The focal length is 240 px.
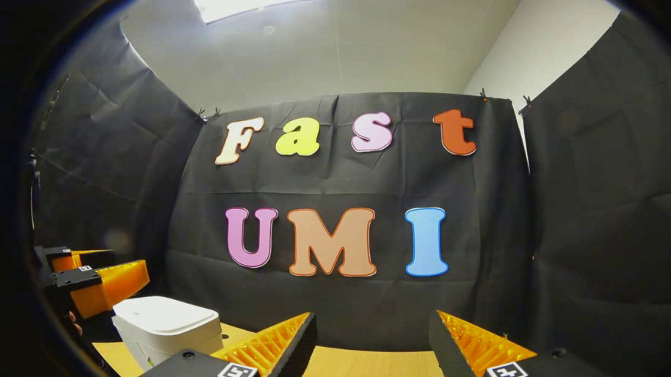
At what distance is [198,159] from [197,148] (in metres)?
0.108

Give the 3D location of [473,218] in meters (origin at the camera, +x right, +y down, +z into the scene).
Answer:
(0.540, 0.116, 0.831)

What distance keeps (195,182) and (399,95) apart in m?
1.297

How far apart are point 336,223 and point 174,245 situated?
97.2 cm

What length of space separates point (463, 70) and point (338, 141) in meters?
2.078

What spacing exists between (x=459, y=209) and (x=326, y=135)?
0.743m

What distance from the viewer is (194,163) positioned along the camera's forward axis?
129.4 centimetres

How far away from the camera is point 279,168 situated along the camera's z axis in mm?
1151

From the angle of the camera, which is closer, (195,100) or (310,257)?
(310,257)

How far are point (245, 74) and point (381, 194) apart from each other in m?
1.956

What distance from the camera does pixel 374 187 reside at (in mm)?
991

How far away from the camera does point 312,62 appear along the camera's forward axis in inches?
79.34

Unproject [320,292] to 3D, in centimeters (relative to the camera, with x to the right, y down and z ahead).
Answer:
(-6.7, 44.6, 84.9)

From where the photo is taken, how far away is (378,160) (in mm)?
1062

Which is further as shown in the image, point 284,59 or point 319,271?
point 284,59

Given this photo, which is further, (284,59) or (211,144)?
(284,59)

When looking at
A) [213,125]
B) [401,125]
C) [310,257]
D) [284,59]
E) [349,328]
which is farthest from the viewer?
[284,59]

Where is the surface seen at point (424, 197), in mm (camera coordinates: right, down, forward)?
(356, 34, 923)

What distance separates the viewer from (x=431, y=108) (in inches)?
46.77

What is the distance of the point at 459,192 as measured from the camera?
900 mm

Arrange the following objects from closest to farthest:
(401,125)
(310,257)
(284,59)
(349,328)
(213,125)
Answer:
(349,328) → (310,257) → (401,125) → (213,125) → (284,59)

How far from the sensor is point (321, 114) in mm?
1283

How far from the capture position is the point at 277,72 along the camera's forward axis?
6.749 feet
